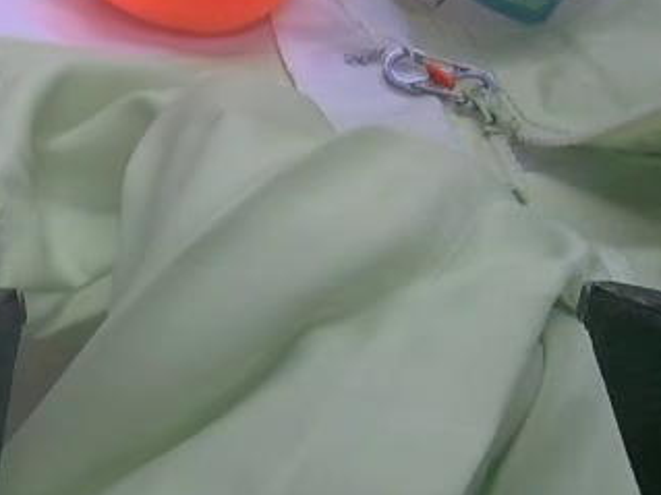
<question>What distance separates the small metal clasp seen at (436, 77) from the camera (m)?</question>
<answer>~0.253m</answer>
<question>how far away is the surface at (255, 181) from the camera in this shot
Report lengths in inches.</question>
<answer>~4.7in</answer>
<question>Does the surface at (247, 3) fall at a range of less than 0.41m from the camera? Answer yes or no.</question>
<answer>yes</answer>
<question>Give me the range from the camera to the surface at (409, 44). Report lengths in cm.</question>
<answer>~26.4cm</answer>
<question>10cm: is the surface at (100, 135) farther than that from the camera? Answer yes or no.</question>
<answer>yes</answer>
